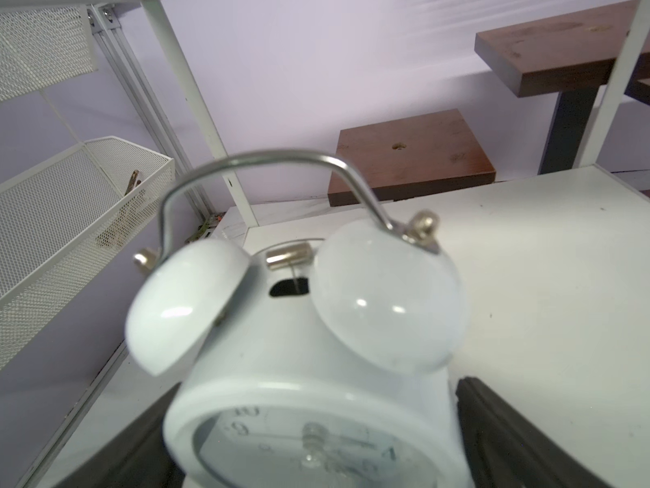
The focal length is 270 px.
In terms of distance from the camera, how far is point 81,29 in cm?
28.0

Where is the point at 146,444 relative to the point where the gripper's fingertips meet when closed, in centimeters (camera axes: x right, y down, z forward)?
(-4.8, 0.1, -2.3)

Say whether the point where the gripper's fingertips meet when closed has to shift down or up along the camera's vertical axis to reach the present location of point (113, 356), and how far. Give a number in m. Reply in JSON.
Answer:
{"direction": "down", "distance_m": 0.114}

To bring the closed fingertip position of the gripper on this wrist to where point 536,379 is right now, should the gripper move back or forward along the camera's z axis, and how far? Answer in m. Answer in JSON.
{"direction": "forward", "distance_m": 0.025}

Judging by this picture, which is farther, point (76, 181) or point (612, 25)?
point (76, 181)

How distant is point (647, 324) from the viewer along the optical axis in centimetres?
12.6

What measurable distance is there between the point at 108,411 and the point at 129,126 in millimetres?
431

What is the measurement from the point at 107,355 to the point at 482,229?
0.561 meters

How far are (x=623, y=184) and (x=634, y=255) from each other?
70 millimetres

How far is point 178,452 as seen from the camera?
0.068m

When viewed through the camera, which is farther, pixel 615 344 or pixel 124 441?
pixel 615 344

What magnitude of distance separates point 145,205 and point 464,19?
1.576 feet

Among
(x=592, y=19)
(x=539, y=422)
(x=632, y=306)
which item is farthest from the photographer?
(x=592, y=19)

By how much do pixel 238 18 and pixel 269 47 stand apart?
56mm

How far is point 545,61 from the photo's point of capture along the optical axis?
196 mm

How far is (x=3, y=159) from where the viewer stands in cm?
32.3

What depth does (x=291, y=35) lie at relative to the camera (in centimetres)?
40.4

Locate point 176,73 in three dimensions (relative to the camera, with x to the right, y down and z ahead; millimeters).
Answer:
(-99, -106, 180)

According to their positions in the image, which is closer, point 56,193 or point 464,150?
point 464,150

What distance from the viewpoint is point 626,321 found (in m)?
0.129

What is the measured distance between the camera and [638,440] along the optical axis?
101 mm

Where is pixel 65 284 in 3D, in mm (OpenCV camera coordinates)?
(-263, 38, 276)

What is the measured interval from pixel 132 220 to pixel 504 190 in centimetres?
40.7

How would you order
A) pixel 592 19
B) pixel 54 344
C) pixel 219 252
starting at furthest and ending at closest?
pixel 54 344 > pixel 592 19 > pixel 219 252

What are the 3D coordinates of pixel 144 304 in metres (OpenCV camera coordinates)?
(-0.041, 0.013, 0.062)

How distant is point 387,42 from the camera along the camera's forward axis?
0.385 meters

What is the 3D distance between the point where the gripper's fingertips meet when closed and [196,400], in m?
0.049
